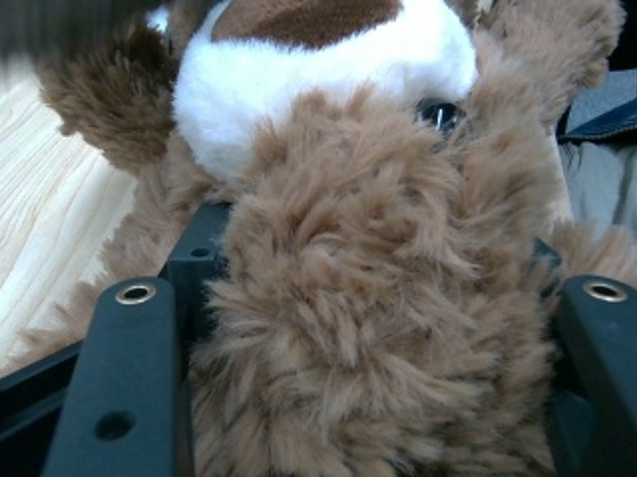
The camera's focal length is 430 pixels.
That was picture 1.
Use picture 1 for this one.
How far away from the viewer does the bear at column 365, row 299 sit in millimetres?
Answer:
72 mm
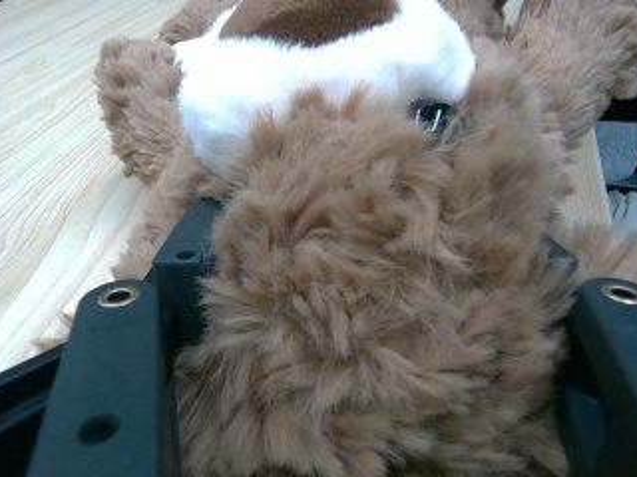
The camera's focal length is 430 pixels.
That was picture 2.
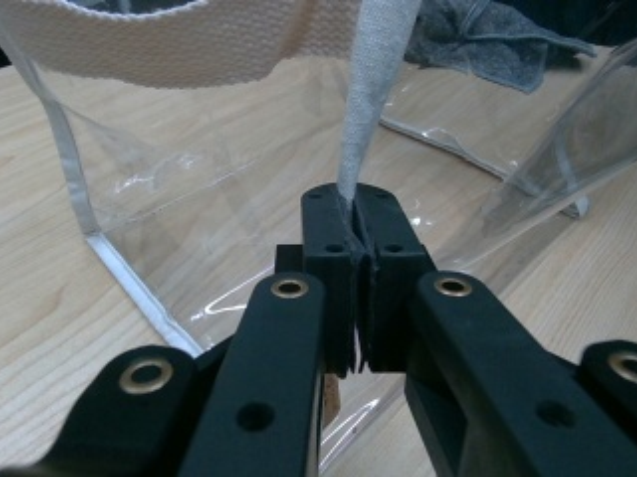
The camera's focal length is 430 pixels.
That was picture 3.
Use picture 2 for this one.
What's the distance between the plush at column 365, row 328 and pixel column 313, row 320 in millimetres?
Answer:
9 mm
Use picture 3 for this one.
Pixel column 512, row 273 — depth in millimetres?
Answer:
255 mm
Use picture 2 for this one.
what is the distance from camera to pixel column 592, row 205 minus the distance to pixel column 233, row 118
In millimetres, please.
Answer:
119 mm
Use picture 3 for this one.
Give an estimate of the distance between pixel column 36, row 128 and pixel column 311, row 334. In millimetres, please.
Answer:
399 mm
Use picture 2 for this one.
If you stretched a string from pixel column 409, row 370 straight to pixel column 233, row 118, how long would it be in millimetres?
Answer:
60 mm
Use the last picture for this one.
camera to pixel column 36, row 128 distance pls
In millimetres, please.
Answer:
366 mm
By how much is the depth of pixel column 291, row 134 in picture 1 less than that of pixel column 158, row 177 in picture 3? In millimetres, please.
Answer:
231 mm
